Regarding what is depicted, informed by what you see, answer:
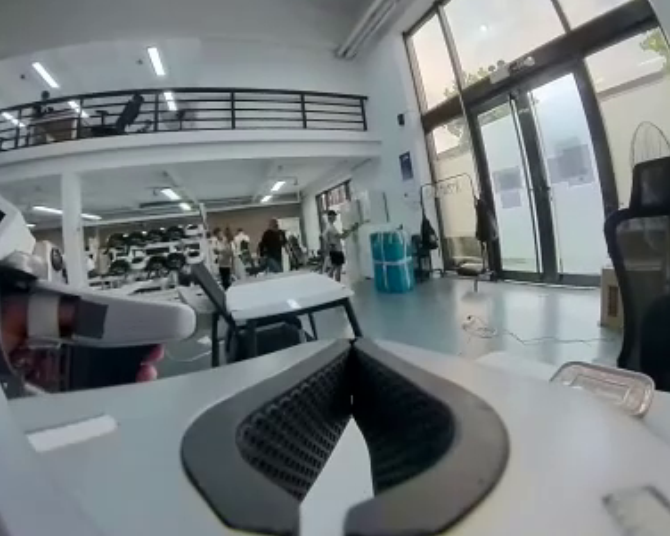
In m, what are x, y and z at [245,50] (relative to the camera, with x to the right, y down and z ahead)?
(-1.755, -3.887, 3.797)

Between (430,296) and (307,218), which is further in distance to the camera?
(307,218)

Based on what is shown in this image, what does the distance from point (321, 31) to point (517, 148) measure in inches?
173.06

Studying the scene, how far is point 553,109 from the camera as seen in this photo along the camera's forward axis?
6.669ft

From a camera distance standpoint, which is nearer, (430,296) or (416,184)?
(430,296)

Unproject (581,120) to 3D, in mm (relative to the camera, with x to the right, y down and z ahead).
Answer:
(2513, -1365, 1803)

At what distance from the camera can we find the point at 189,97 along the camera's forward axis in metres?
3.715

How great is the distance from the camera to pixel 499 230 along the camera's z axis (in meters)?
3.173

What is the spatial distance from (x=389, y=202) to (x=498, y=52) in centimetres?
306.2

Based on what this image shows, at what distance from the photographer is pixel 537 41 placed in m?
1.828

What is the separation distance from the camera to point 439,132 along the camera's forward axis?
3.634m

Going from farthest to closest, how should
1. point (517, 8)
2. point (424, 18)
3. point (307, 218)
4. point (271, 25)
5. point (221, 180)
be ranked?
point (307, 218)
point (221, 180)
point (271, 25)
point (424, 18)
point (517, 8)

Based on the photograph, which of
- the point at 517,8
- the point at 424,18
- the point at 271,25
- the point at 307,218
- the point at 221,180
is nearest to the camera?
the point at 517,8

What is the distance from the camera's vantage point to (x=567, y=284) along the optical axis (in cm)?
247.5

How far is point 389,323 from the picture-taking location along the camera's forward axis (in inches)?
112.04

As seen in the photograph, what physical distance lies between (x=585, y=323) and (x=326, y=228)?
4.509 meters

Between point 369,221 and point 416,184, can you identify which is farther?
point 369,221

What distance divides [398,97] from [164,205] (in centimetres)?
522.6

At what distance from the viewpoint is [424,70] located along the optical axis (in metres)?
3.538

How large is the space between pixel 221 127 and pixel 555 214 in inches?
196.51

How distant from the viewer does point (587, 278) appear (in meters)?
2.243

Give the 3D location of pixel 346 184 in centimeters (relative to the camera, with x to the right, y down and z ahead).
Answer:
(25.2, -187.3, 580.8)

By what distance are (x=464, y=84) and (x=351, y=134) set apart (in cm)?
214.0
